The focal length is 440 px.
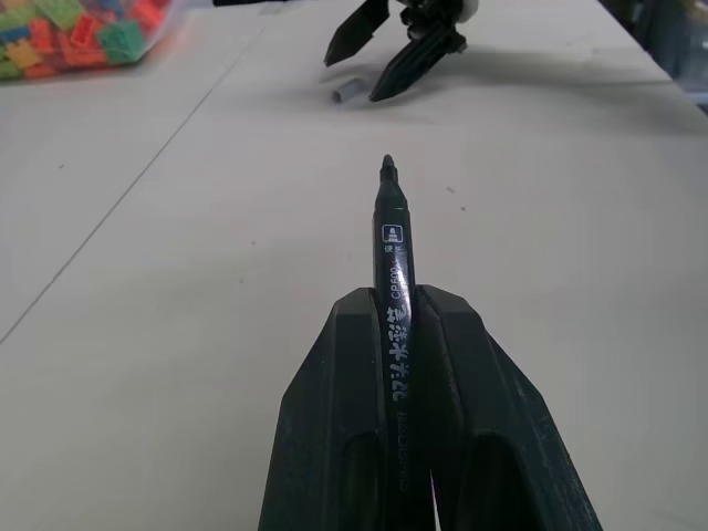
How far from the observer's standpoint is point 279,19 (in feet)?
1.783

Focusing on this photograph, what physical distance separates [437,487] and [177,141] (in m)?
0.334

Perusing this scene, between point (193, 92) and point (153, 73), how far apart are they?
0.084 m

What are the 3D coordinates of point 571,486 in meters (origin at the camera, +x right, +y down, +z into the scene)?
(0.027, 0.028, 0.055)

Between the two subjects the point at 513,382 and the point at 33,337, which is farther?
the point at 33,337

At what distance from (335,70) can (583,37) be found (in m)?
0.239

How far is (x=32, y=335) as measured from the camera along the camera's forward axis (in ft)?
0.683

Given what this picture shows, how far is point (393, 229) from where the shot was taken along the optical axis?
9.9 centimetres

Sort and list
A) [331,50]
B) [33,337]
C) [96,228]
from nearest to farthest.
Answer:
[33,337], [96,228], [331,50]

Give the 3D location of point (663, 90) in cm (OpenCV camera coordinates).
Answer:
(23.0, -13.4, 32.5)

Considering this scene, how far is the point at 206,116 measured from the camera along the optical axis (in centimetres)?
35.9

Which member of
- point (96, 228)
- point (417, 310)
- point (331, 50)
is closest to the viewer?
point (417, 310)

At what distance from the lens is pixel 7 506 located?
0.152 metres

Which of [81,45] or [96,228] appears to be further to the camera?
[81,45]

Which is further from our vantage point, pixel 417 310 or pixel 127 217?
pixel 127 217

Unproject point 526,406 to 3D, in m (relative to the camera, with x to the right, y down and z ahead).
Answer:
(0.024, 0.020, 0.062)

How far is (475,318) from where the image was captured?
0.245 feet

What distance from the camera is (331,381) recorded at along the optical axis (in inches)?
2.50

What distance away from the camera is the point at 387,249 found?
0.096 m

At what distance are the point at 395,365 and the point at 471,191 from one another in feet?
0.632

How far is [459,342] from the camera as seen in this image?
0.069 m

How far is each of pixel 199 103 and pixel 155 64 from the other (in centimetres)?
13.4
